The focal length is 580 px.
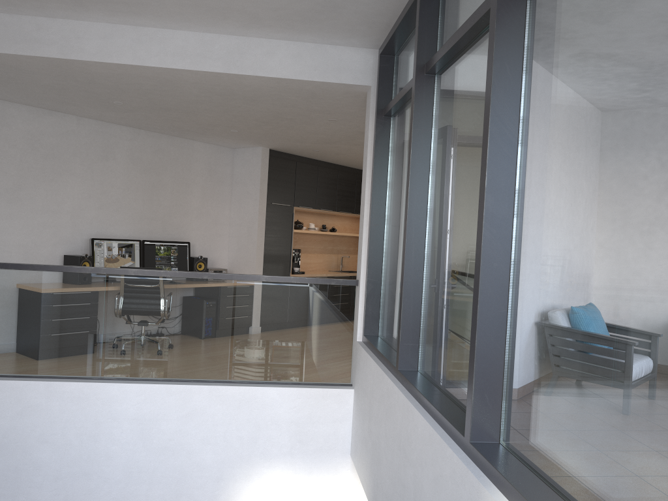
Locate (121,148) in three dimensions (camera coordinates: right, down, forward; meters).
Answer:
(-2.66, -1.27, 7.22)

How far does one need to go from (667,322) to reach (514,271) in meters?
0.87

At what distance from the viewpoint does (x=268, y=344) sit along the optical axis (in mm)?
4793

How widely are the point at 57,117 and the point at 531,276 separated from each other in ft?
20.1

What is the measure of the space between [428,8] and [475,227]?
1552 millimetres

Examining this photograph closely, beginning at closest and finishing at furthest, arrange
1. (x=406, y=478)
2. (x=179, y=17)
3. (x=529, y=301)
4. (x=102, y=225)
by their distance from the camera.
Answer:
(x=529, y=301) → (x=406, y=478) → (x=179, y=17) → (x=102, y=225)

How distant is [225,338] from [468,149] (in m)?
2.75

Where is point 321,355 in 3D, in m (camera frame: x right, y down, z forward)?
(-0.10, 0.88, 4.85)

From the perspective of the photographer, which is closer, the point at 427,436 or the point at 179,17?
the point at 427,436

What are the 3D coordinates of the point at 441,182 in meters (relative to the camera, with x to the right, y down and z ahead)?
(0.61, -0.38, 3.24)

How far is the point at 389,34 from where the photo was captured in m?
4.31

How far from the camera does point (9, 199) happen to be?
20.4 feet

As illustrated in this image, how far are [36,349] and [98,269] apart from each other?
79 centimetres

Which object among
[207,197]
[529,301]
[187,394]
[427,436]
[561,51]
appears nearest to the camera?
[561,51]

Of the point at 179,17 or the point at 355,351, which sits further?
the point at 355,351

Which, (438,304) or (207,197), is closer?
(438,304)

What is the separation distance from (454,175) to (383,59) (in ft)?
6.66

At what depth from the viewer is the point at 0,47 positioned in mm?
4395

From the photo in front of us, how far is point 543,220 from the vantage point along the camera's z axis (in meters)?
2.04

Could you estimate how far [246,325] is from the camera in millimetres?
4769

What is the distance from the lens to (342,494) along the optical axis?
4.79 m

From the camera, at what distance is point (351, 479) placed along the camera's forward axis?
4802 mm

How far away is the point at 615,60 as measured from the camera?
1.66 meters
